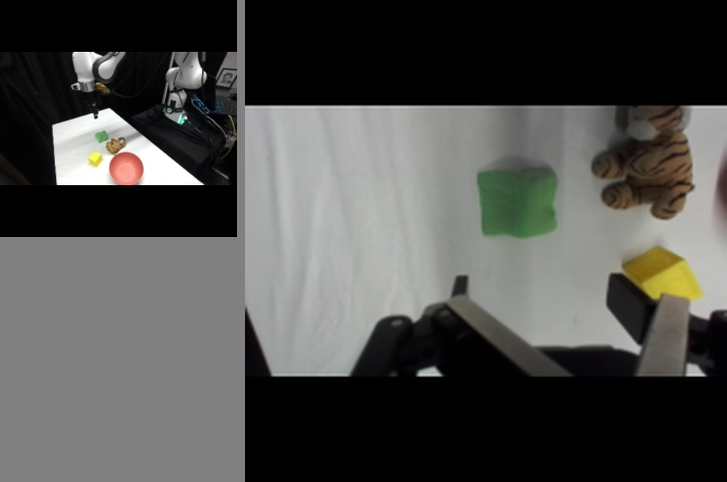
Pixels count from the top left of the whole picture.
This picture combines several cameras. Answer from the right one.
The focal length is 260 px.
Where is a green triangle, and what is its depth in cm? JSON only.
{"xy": [516, 200], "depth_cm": 29.3}
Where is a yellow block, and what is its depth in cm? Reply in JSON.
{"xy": [663, 274], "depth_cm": 30.4}
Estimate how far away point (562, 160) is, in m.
0.32
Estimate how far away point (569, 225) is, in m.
0.34
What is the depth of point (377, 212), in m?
0.35
